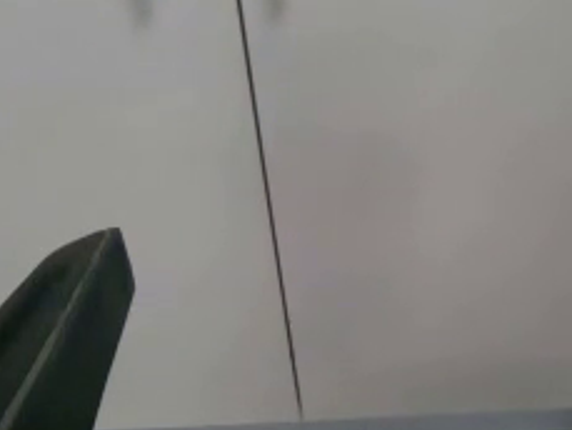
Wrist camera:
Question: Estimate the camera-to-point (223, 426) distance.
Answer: about 0.823 m

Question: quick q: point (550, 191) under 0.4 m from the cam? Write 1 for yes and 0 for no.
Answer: 0

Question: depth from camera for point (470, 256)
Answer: about 0.641 m

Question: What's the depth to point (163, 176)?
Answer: about 0.593 m

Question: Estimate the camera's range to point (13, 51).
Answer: about 0.532 m

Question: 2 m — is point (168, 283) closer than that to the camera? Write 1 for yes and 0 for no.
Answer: 1

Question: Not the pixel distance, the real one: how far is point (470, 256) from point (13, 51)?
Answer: about 0.354 m

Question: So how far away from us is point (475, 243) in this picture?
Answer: about 0.633 m

